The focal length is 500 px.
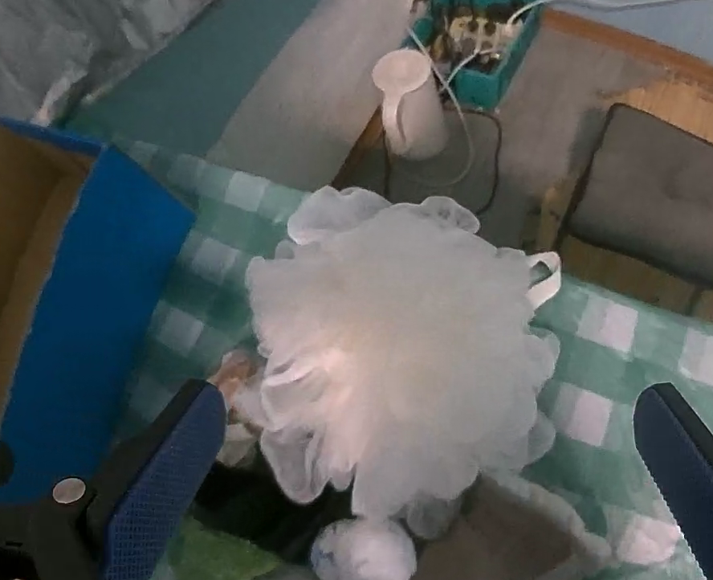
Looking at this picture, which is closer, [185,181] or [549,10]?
[185,181]

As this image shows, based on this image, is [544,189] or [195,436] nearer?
[195,436]

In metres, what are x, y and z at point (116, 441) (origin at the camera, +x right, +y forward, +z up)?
(-0.192, 0.346, -0.121)

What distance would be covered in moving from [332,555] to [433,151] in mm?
989

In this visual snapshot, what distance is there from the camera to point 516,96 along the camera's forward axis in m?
1.104

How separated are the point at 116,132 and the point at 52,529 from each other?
0.657 m

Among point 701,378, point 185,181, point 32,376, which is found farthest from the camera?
point 185,181

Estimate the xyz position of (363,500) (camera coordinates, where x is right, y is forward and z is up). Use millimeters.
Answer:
(1, 205, -93)

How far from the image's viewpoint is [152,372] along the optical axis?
352 millimetres

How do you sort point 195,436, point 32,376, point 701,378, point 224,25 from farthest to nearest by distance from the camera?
point 224,25, point 32,376, point 701,378, point 195,436

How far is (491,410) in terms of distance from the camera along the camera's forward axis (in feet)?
0.621

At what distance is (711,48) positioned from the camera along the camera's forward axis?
0.857 m

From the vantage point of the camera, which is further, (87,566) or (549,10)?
(549,10)

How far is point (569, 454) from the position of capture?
0.838ft

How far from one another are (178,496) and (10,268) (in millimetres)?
475

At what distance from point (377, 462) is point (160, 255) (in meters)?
0.241

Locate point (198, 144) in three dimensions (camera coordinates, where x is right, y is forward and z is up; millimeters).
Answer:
(-259, 744, 227)

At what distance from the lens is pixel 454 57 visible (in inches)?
41.97

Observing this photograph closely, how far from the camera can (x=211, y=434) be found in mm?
106

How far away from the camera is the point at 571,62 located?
108.8 cm

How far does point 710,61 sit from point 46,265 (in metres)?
1.378

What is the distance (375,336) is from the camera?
0.202m

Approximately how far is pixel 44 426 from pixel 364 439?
0.233m
